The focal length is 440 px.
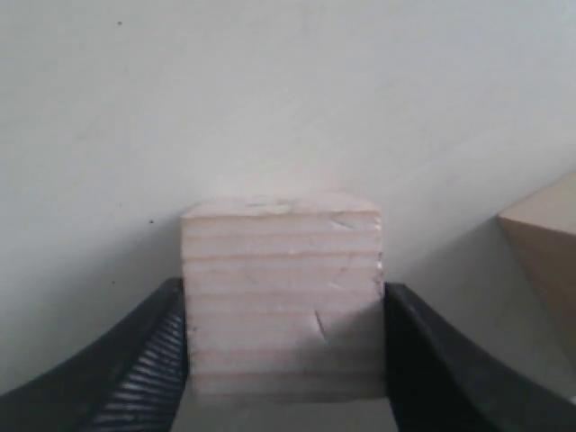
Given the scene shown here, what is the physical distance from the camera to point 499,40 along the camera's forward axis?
156 millimetres

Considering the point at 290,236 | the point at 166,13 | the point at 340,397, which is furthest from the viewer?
the point at 166,13

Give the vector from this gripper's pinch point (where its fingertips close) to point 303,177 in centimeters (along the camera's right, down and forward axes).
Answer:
(0.4, -3.8, 3.5)

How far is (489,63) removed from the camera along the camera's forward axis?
156mm

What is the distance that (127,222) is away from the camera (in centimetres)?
15.2

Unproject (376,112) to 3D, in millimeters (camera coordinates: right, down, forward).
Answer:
(32, -29, 155)

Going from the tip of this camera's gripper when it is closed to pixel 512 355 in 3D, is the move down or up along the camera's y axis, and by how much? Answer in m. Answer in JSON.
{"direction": "down", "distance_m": 0.026}

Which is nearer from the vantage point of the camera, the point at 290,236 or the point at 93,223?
the point at 290,236

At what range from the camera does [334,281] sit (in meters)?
0.11

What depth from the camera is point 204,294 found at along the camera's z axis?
10.6cm

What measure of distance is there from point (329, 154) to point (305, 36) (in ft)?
0.13

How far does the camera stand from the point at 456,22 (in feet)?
0.51

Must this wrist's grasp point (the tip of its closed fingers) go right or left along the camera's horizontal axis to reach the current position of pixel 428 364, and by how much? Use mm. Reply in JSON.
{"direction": "right", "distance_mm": 26}

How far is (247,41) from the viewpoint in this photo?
5.95 inches

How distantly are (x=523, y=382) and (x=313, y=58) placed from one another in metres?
0.11

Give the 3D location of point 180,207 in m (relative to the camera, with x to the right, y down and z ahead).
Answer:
(-0.036, 0.004, 0.153)

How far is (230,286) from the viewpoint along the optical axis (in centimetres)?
10.6

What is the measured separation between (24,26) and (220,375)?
0.444 ft

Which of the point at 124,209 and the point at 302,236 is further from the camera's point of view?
the point at 124,209

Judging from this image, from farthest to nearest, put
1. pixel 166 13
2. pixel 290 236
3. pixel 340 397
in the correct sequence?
pixel 166 13 > pixel 290 236 > pixel 340 397

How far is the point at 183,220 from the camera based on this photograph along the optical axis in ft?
0.35

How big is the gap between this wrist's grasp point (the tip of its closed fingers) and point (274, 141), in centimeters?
6.1

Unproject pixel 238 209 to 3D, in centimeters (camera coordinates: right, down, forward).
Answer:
(-1.3, 0.4, 11.9)

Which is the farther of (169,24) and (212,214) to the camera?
(169,24)

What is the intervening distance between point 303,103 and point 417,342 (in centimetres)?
8.9

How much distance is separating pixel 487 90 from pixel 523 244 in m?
0.06

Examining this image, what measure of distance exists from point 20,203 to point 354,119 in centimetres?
11.6
